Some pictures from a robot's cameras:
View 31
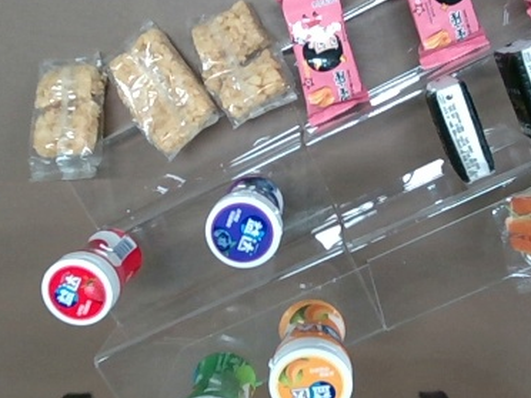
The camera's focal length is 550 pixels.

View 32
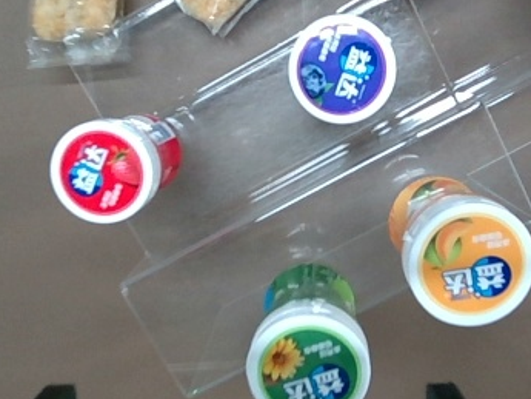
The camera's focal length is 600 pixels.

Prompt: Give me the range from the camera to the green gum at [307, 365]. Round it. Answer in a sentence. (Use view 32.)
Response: The green gum at [307, 365] sits about 26 centimeters away.

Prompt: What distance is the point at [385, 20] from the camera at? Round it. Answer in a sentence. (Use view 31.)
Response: It's about 51 centimeters away.

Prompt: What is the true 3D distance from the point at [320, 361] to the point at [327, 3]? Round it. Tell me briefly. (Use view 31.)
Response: About 29 centimeters apart.

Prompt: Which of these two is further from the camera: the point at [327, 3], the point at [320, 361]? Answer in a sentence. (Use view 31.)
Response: The point at [327, 3] is further.

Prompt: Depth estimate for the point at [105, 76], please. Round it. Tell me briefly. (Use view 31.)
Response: 55 centimeters or so.

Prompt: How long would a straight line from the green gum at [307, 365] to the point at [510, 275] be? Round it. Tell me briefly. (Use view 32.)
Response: About 10 centimeters.

